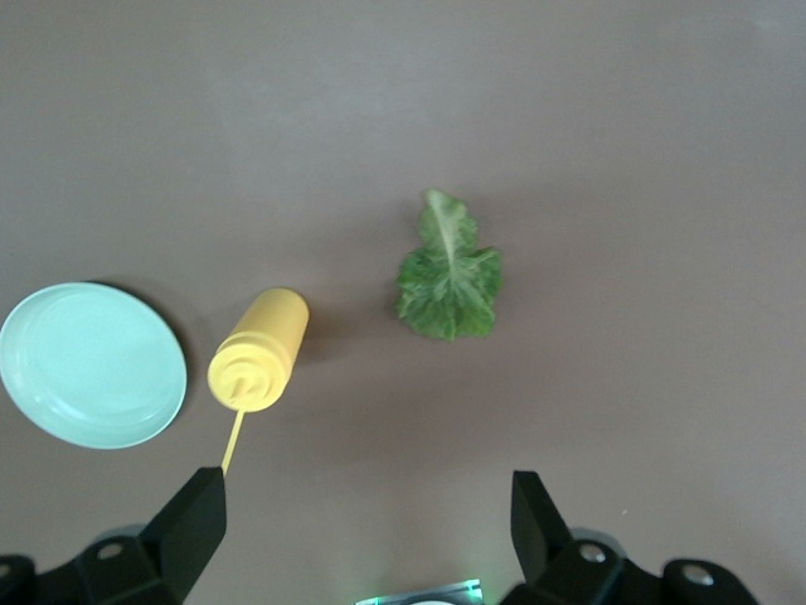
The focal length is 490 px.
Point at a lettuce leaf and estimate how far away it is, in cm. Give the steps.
Position in the image: (448, 280)
Endpoints: (433, 337), (472, 218)
Apparent size = √((472 - 433)² + (337 - 218)²) = 125 px
True size ≈ 14.0 cm
Distance from the camera = focal length × true size / apparent size = 490 × 14.0 / 125 = 54.9 cm
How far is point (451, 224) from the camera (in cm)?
50.5
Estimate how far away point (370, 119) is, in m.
0.492
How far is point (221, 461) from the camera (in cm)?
60.4
